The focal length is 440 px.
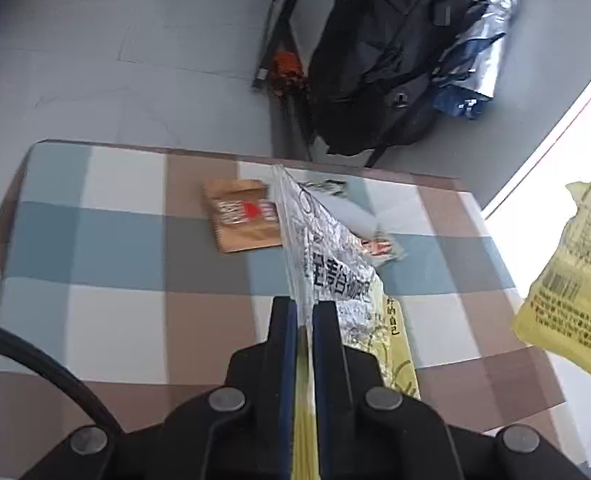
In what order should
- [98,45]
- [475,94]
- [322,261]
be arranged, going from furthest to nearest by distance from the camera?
1. [98,45]
2. [475,94]
3. [322,261]

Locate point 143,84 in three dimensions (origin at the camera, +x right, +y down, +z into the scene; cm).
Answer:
(-40.6, -40.7, 107.0)

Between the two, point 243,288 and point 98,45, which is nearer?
point 243,288

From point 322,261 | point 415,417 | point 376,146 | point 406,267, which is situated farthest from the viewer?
point 376,146

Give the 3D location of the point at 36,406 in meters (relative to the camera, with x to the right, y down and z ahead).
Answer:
(-0.148, 0.098, 0.208)

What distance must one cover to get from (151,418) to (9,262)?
13.9 cm

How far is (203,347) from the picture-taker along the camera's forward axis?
273 millimetres

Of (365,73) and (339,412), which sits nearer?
(339,412)

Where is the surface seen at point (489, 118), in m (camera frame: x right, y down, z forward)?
(0.267, -0.164, 0.546)

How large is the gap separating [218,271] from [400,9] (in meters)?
0.415

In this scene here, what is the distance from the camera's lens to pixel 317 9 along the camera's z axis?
45.33 inches

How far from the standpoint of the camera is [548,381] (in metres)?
0.350

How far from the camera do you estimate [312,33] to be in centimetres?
117.5

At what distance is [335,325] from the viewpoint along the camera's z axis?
10.7 cm

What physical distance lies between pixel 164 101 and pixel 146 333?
92.6cm

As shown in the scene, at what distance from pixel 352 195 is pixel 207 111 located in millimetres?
797

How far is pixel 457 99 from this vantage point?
53.5 cm

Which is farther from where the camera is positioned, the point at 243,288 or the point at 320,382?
the point at 243,288

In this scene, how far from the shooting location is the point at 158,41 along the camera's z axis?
121.8 cm

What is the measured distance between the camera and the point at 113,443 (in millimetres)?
69

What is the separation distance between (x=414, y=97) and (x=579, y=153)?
246mm

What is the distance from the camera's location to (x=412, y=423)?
7.3 centimetres
